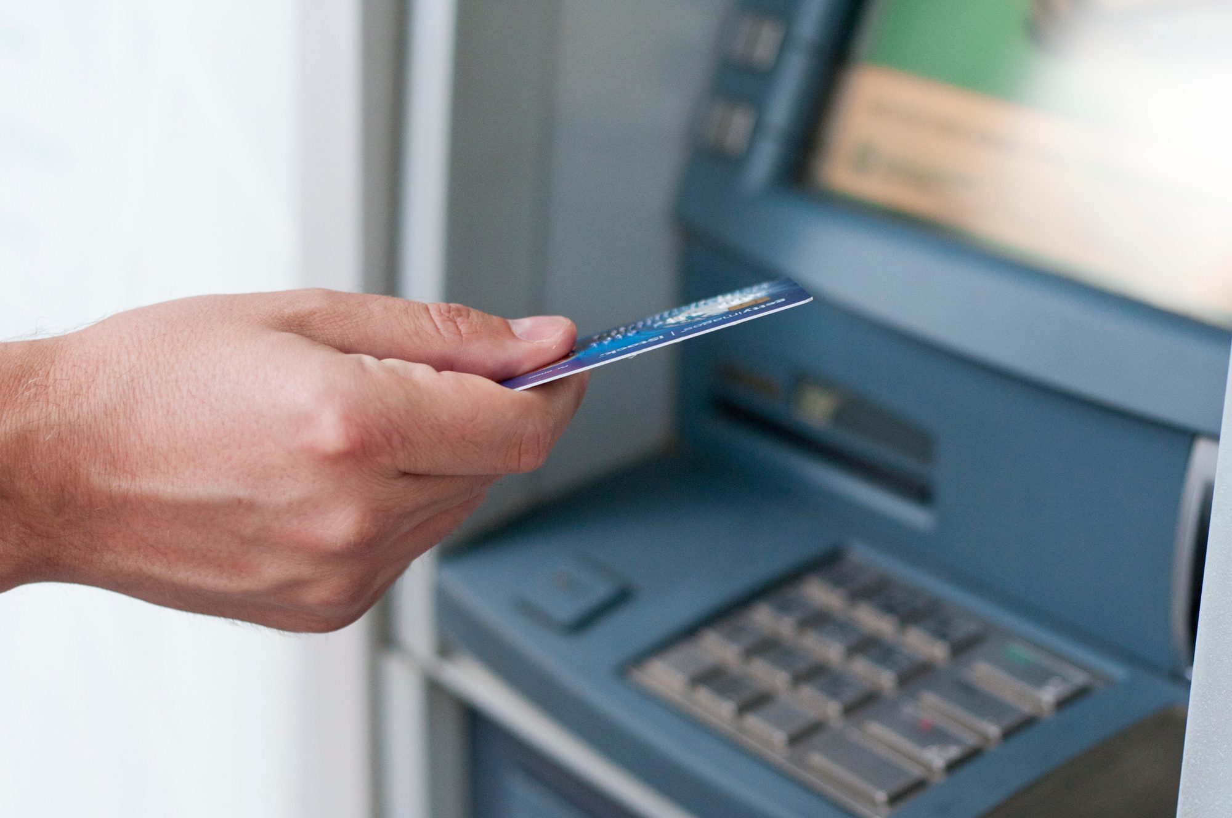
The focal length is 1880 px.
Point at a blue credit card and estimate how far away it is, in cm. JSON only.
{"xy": [669, 328], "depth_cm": 48.7}
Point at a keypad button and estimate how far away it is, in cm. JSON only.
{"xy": [857, 767], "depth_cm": 56.3}
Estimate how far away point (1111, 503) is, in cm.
59.8
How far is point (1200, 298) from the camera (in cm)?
59.2
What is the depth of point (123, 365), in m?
0.50
